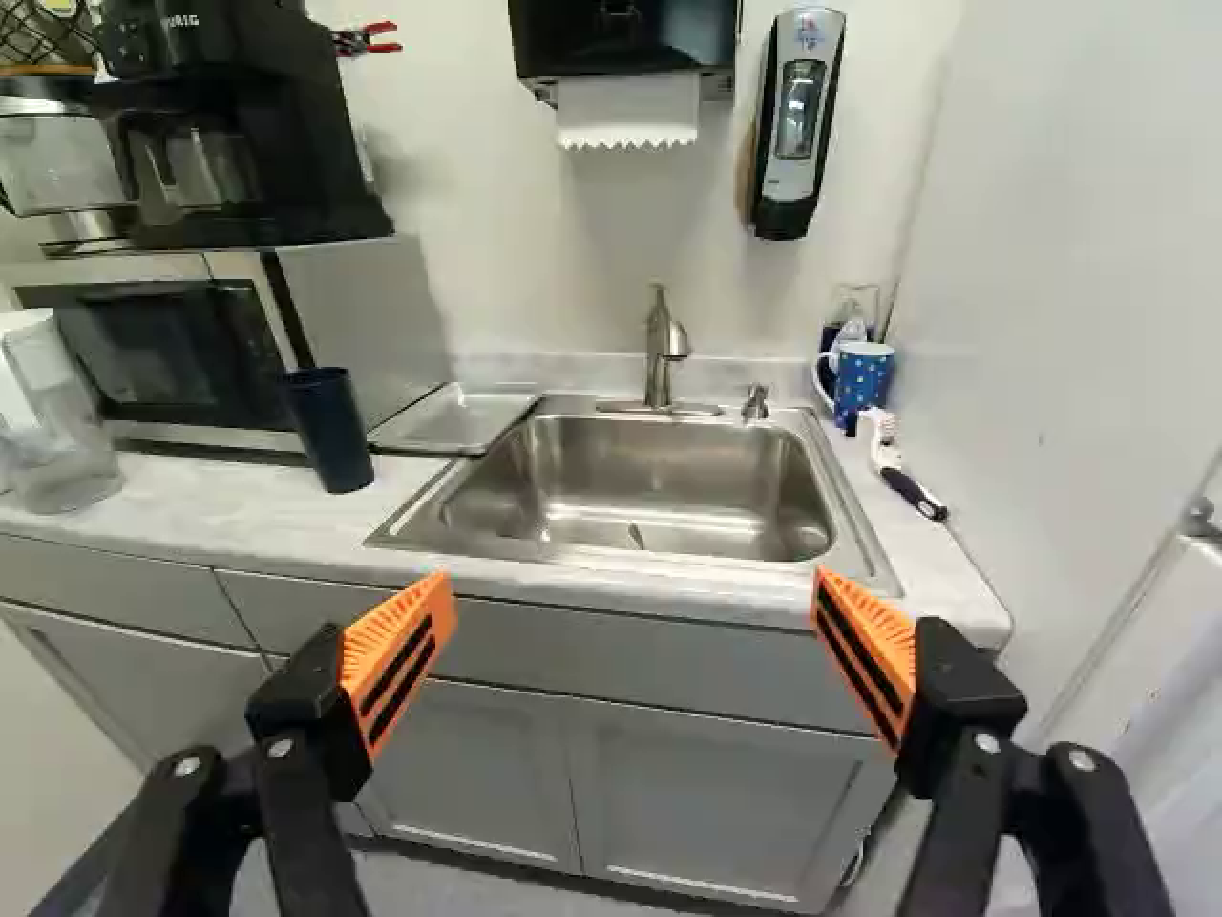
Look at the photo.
Is the claim 'the black coffee maker @ [251, 127] is not on the left side of the photo' correct? -> no
Using column numbers that increase to the right, is the column of the dark blue cup @ [331, 430] the smaller number compared with the faucet @ [663, 354]? -> yes
Scanning the image like a line of English text, which would you come to first, the black coffee maker @ [251, 127] or the small pump @ [755, 402]? -> the black coffee maker
After mirroring the image left-to-right, which would appear higher, the black coffee maker @ [251, 127] or the small pump @ [755, 402]? -> the black coffee maker
